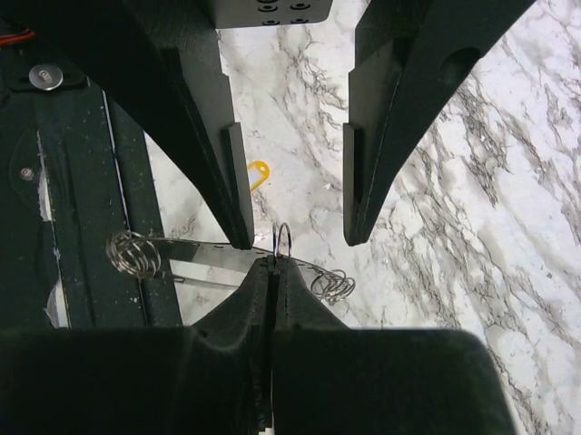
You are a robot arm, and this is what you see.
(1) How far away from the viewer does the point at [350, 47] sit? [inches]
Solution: 17.3in
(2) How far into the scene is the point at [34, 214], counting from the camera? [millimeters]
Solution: 320mm
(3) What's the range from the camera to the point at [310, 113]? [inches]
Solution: 16.0in
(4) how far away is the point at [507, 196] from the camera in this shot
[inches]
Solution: 17.1in
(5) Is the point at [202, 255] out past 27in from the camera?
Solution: no
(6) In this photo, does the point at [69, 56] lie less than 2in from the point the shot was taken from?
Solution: no
